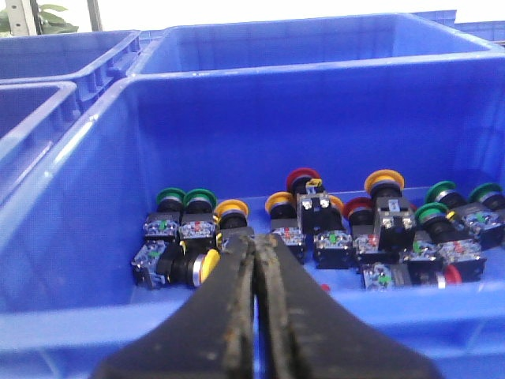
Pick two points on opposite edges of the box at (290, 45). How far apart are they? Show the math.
True span ≈ 42.8 cm
Endpoints: (142, 54), (463, 35)
Apparent span = √((463 - 142)² + (54 - 35)²) = 322 px
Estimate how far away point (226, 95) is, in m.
0.417
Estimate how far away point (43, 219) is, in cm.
22.4
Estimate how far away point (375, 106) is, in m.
0.431
